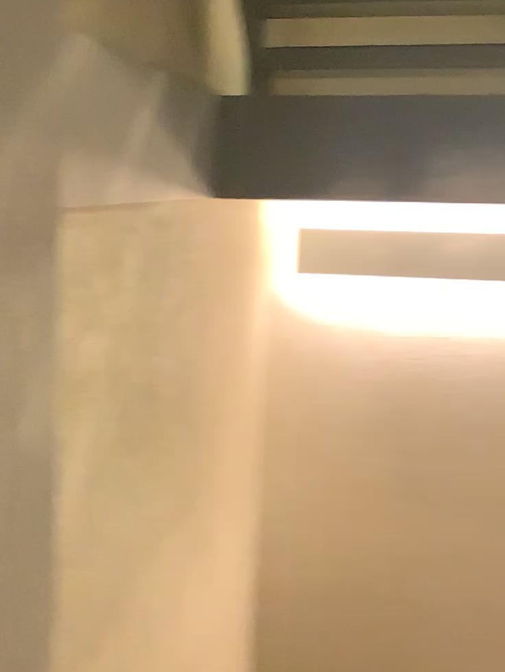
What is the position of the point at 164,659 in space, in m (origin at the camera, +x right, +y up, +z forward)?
(-0.26, -0.95, 3.22)

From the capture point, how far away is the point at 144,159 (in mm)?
2638

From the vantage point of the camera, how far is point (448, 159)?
12.4ft

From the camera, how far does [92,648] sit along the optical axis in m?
2.55

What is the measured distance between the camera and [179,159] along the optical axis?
302 centimetres

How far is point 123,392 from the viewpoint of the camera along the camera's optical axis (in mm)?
2772

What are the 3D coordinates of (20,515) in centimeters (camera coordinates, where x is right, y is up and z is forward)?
(-41, -32, 193)

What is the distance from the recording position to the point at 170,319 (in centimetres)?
326

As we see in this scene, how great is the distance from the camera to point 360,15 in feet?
11.6

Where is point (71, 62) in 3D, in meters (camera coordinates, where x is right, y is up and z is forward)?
(-0.34, 0.52, 2.07)

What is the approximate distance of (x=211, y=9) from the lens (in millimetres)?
3350

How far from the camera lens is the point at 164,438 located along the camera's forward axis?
3184 millimetres
